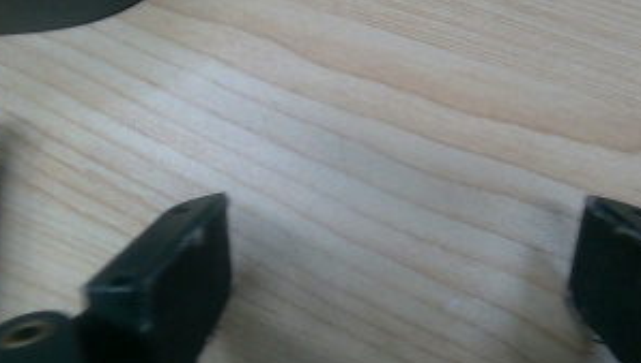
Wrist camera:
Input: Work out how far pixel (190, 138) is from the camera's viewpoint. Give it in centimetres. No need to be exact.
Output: 12 cm
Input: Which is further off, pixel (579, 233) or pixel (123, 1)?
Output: Pixel (123, 1)
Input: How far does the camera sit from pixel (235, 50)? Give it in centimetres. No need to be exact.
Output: 14 cm
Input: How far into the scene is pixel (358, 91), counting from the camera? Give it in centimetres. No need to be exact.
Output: 13 cm
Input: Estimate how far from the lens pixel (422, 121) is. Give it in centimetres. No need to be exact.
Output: 12 cm
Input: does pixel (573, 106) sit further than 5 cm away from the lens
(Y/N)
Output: Y
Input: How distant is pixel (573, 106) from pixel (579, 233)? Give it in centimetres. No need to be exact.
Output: 5 cm
